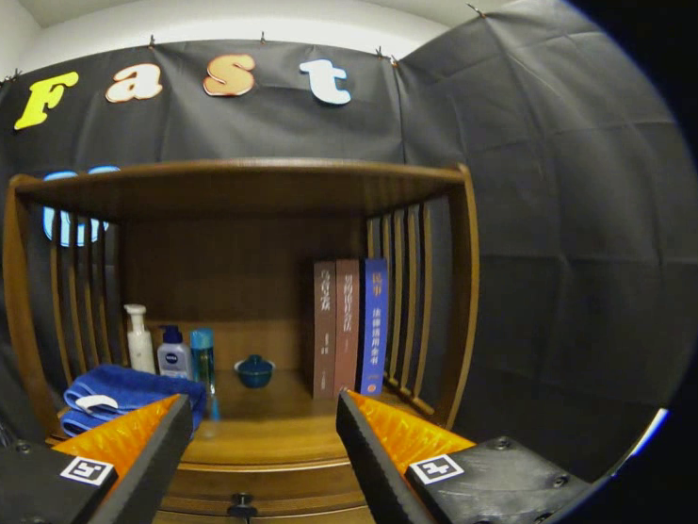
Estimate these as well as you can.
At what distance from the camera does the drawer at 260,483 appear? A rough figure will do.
About 0.26 meters from the camera.
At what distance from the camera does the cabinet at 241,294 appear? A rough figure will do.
About 0.57 meters from the camera.
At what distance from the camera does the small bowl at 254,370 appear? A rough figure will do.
About 0.48 meters from the camera.
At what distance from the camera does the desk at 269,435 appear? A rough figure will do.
About 0.34 meters from the camera.
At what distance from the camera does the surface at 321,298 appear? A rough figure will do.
About 0.46 meters from the camera.
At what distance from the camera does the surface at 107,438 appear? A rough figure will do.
About 0.07 meters from the camera.
